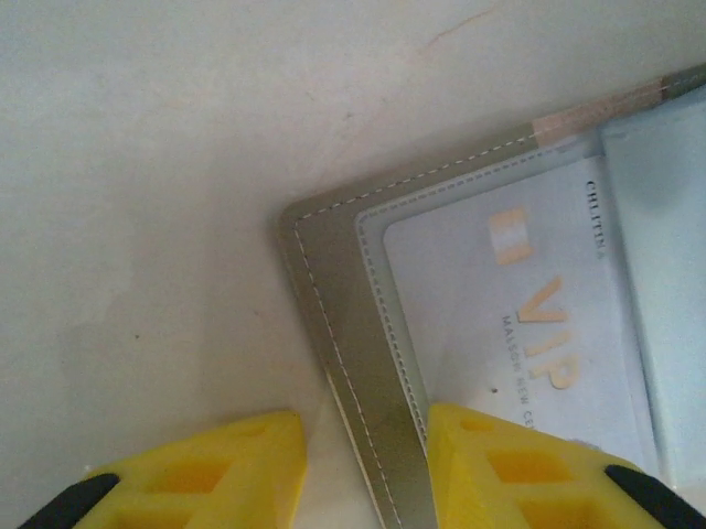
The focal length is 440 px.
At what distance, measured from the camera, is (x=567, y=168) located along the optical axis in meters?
0.099

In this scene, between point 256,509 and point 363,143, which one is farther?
point 363,143

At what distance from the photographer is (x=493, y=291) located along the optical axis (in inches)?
3.82

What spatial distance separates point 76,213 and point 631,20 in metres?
0.125

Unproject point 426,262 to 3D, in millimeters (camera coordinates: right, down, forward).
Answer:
(15, 0, 92)

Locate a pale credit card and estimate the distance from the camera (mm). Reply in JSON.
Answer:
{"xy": [530, 331], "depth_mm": 102}

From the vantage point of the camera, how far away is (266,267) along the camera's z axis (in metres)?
0.082

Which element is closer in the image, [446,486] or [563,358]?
[446,486]

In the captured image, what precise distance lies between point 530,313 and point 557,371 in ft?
0.058

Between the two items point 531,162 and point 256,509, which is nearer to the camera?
point 256,509

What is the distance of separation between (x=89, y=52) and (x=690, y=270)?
13.1 cm

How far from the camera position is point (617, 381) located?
11.0 cm

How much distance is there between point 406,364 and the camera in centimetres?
9.5

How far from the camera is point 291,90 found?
0.079 m

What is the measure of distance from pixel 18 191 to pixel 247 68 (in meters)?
0.042

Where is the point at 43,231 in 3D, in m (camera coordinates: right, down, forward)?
(-0.051, -0.005, 0.070)

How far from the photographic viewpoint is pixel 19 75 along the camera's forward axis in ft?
0.217

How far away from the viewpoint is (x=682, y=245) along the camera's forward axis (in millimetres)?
100
